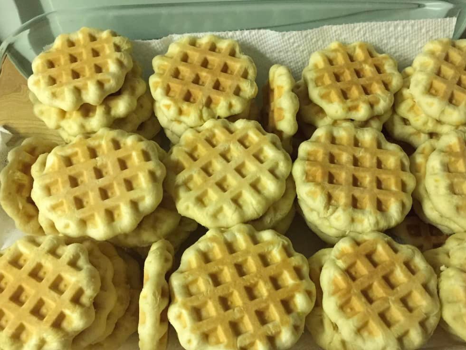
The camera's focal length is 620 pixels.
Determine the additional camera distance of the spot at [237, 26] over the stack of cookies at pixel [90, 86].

57 millimeters

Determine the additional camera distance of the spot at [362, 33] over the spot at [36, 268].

88 millimeters

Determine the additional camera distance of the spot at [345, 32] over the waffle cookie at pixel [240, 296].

90 millimeters

